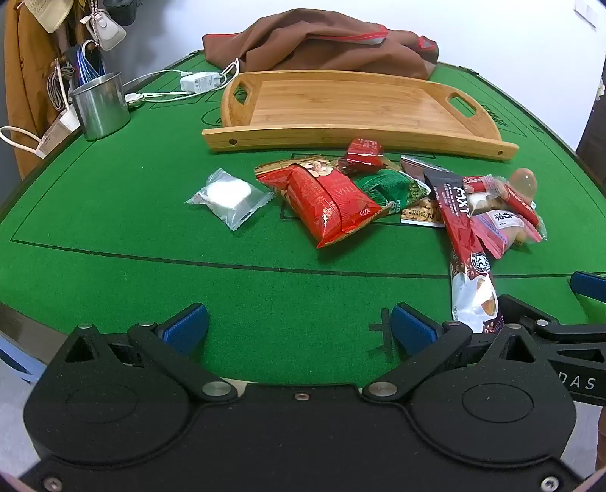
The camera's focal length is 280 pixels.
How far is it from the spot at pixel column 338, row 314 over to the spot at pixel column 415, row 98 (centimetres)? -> 40.0 centimetres
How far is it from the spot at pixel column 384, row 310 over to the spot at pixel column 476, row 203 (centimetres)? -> 13.4 centimetres
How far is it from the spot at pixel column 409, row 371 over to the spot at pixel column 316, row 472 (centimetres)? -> 3.9 centimetres
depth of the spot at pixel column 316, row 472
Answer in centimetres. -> 3.6 centimetres
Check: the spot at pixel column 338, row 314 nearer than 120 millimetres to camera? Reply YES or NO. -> NO
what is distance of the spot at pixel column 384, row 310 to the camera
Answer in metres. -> 0.159 metres
